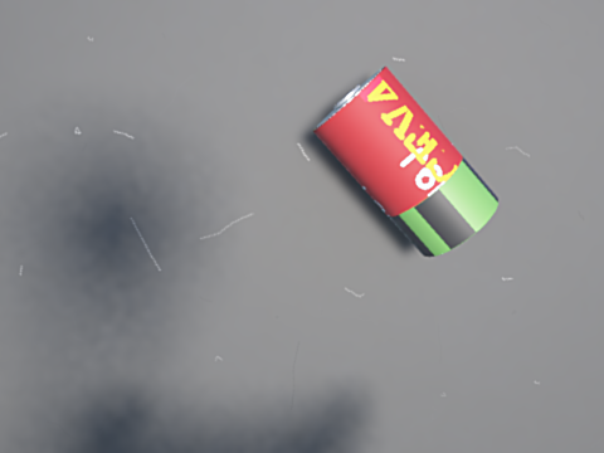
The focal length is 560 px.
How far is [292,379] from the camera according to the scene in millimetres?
231

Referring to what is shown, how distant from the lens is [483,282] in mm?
227

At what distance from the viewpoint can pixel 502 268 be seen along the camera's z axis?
227 millimetres

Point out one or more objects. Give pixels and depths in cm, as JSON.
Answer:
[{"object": "battery", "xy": [408, 165], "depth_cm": 18.5}]

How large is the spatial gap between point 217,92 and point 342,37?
0.051 m

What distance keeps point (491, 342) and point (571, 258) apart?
4.6cm

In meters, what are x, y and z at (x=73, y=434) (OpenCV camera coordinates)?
(-0.097, 0.089, 0.232)

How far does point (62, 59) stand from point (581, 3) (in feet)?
0.634

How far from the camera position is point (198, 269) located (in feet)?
0.728

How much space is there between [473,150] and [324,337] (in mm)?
94

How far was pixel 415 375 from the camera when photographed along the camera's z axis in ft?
0.765

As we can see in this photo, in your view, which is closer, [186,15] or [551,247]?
[186,15]

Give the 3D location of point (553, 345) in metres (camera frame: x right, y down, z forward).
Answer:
(0.101, 0.048, 0.233)

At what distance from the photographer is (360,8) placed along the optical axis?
207 millimetres

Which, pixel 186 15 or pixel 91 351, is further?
pixel 91 351

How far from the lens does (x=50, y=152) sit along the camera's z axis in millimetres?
211

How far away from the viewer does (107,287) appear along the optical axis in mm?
221
